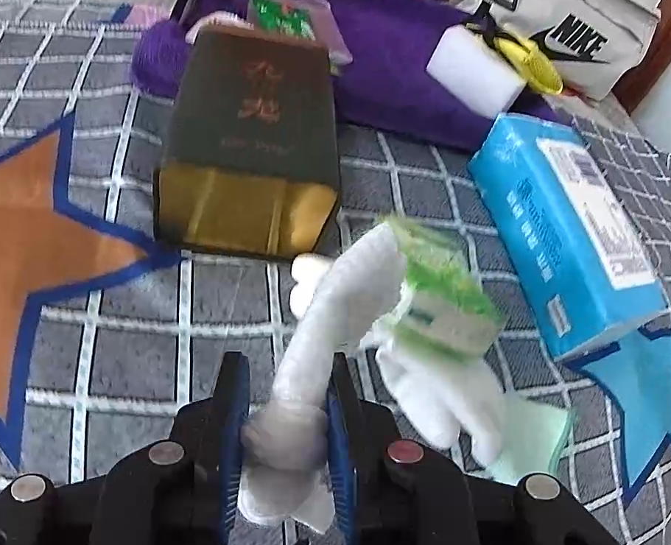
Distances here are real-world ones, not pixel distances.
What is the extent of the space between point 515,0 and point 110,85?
43.2 centimetres

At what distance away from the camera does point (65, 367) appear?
16.3 centimetres

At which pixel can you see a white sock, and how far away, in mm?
[320, 330], 115 mm

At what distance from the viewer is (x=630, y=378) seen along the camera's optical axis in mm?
271

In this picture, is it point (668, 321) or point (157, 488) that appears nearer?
point (157, 488)

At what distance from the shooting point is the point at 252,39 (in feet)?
0.73

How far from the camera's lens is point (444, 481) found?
7.0 centimetres

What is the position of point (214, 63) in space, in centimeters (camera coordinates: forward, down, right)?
(20.3, -10.4, -5.9)

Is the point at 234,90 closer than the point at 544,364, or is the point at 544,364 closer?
the point at 234,90

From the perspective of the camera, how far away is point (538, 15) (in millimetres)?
424

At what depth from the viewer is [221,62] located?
8.09 inches

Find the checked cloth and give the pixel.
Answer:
(113,330)

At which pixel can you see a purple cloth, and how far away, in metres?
[386, 65], 0.357 metres

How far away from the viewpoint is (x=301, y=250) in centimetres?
22.4

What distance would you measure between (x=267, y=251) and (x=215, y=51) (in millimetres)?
109

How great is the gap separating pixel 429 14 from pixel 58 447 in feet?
1.60

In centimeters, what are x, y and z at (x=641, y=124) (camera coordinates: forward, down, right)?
(66.8, -26.0, 57.7)

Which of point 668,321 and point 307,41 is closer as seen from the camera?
point 307,41

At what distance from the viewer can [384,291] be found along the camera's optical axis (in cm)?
12.6

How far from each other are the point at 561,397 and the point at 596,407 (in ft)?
0.12

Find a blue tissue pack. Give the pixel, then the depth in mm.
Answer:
[570, 234], 239 mm
